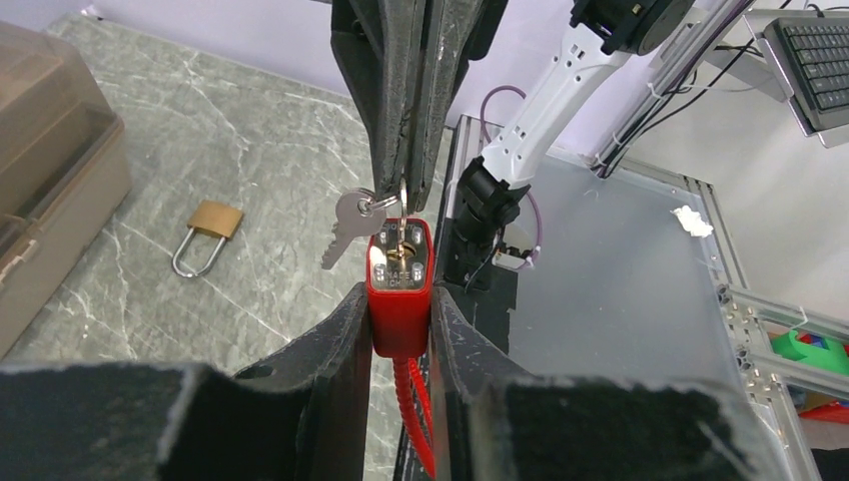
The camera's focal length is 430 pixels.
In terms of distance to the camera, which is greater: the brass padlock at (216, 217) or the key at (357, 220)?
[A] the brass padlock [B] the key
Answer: A
